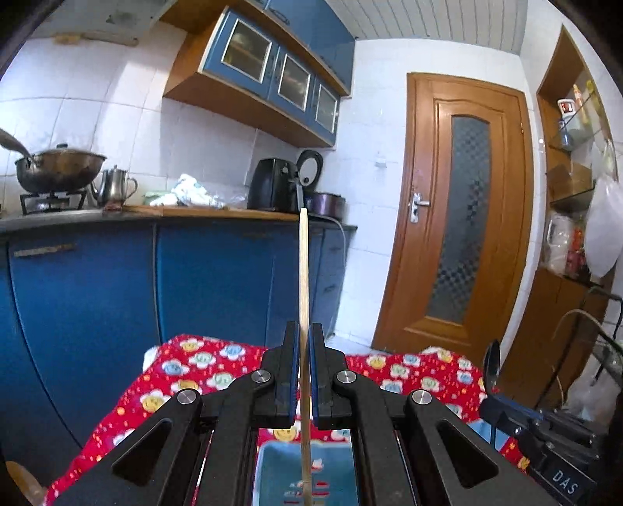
What's the straight distance from point <224, 150> over to the light blue plastic rectangular container at pixel <273, 467>?
approximately 1326 mm
Seen from the camera, which is farther off, the light blue plastic rectangular container at pixel <273, 467> or point <356, 204>?
point <356, 204>
Which of point <238, 287> and point <426, 199> is at the front, depth-wise?
point <238, 287>
Camera-to-point <224, 150> range?
approximately 1124 mm
Depth estimate for point <239, 358>, please.
approximately 351 mm
Point <320, 110> farther than point <103, 318> by?
approximately 863 mm
